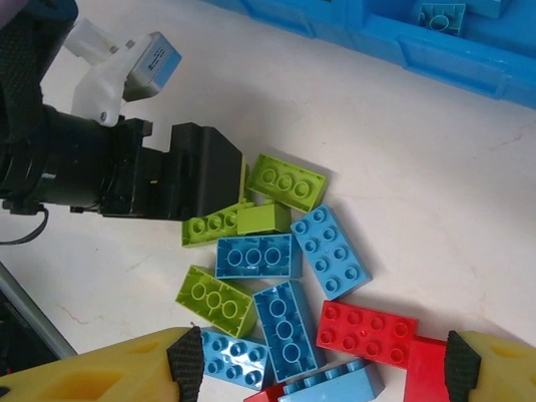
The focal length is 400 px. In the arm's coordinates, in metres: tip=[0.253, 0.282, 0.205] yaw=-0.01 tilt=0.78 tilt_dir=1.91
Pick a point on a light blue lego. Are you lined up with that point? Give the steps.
Light blue lego: at (353, 384)
Spot straight below the gripper: (408, 323)
Offset right in the image ≈ -0.034 m
Offset up in the image ≈ -0.036 m
Image right, in the arm's axes = (cos(yaw), sin(yaw)) = (cos(-0.01), sin(-0.01)) = (1.000, -0.010)
Image up, in the arm's axes = (-sin(yaw), cos(yaw)) = (0.010, 1.000)
Move = offset right × image right + offset up × image up = -0.034 × (1.000, -0.010) + (-0.036) × (0.010, 1.000) = (-0.034, -0.036) m
New position = tip + move = (0.253, 0.282) + (-0.034, -0.036) = (0.219, 0.246) m
Length of the move = √((-0.034)² + (-0.036)²) = 0.050 m
Lined up (within 0.02 m)? 0.050 ≥ 0.02, so no
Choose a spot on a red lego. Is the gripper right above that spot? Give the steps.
Red lego: at (375, 336)
Spot straight below the gripper: (408, 323)
Offset right in the image ≈ -0.022 m
Offset up in the image ≈ -0.008 m
Image right, in the arm's axes = (cos(yaw), sin(yaw)) = (cos(-0.01), sin(-0.01)) = (1.000, -0.010)
Image up, in the arm's axes = (-sin(yaw), cos(yaw)) = (0.010, 1.000)
Move = offset right × image right + offset up × image up = -0.022 × (1.000, -0.010) + (-0.008) × (0.010, 1.000) = (-0.022, -0.008) m
New position = tip + move = (0.253, 0.282) + (-0.022, -0.008) = (0.231, 0.274) m
Length of the move = √((-0.022)² + (-0.008)²) = 0.023 m
Lined up (within 0.02 m)? 0.023 ≥ 0.02, so no
